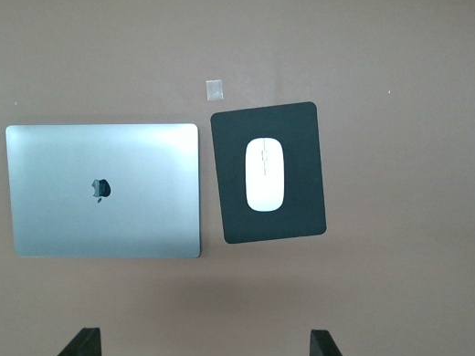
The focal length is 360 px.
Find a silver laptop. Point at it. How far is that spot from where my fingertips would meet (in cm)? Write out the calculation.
Where the fingertips would meet: at (206, 337), depth ≈ 16.4 cm
Silver laptop: at (102, 191), depth ≈ 55.5 cm
Forward = object depth − fingertip depth = 55.5 − 16.4 = 39.1 cm
Right of the fingertips ≈ -18.7 cm
Down from the fingertips ≈ -8.2 cm
Distance = √(forward² + right² + down²) = √(39.1² + (-18.7)² + (-8.2)²) = 44.1 cm
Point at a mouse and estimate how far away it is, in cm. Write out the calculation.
Position in the image: (265, 159)
Opposite edges: (264, 138), (264, 211)
Size in pixels = 211 − 138 = 73 px
Real size ≈ 11.4 cm
Depth = focal length × real size / size in pixels = 360 × 11.4 / 73 = 56.2 cm
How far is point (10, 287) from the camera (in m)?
0.59
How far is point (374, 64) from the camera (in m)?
0.53
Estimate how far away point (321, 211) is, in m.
0.56
